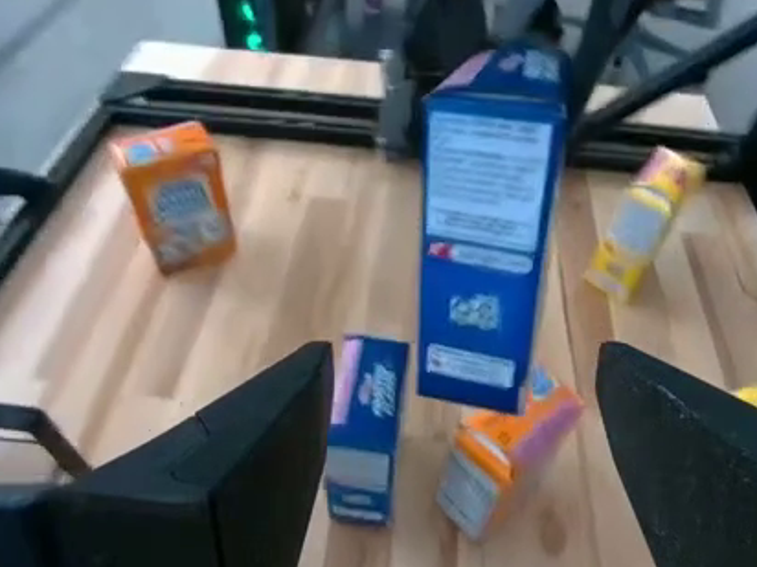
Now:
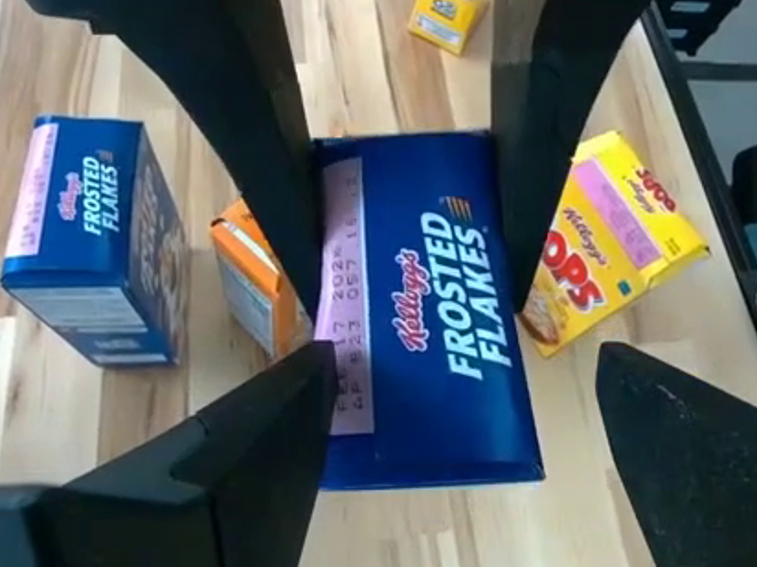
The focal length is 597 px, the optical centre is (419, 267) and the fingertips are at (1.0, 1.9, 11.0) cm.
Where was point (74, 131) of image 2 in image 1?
[370, 345]
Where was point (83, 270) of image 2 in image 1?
[369, 439]
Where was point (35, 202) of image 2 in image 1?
[345, 389]
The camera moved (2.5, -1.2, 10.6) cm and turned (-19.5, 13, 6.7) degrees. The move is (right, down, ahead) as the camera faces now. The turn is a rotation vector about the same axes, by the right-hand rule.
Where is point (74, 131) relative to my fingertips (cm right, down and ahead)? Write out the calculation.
Same point in image 1: (370, 345)
Lens distortion: small
With the camera's turn undone = (370, 345) rotated by (19.5, -13, -6.7) degrees = (224, 152)
Shift in x = 224 - 74 = 150 px
Pixels from centre = 224 - 419 = -195 px
Depth = (focal length × move right - pixels from centre × move ahead) / shift = (597 × 2.5 - (-195) × 10.6) / 150 = (1492.5 - (-2067)) / 150 = 3559.5 / 150 = 23.7 cm
Right of the camera = (x - centre x) × depth / focal length = (74 - 419) × 23.7 / 597 = -13.7 cm
Down from the camera = (y - centre y) × depth / focal length = (131 - 267) × 23.7 / 597 = -5.4 cm
From the fingertips = (right, down, depth) - fingertips = (-13.7, -5.4, 23.7) - (1.0, 1.9, 11.0) = (-14.7, -7.3, 12.7) cm
Would the fingertips close on that exact spot? no
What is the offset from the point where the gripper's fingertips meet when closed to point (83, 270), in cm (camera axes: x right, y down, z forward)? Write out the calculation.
Same point in image 1: (369, 439)
Lens distortion: small
With the camera's turn undone = (369, 439) rotated by (19.5, -13, -6.7) degrees = (240, 246)
Shift in x = 240 - 83 = 157 px
Pixels from centre = 240 - 419 = -179 px
Depth = (focal length × move right - pixels from centre × move ahead) / shift = (597 × 2.5 - (-179) × 10.6) / 157 = (1492.5 - (-1897.4)) / 157 = 3389.9 / 157 = 21.6 cm
Right of the camera = (x - centre x) × depth / focal length = (83 - 419) × 21.6 / 597 = -12.2 cm
Down from the camera = (y - centre y) × depth / focal length = (270 - 267) × 21.6 / 597 = 0.1 cm
From the fingertips = (right, down, depth) - fingertips = (-12.2, 0.1, 21.6) - (1.0, 1.9, 11.0) = (-13.2, -1.8, 10.6) cm
Would the fingertips close on that exact spot? no
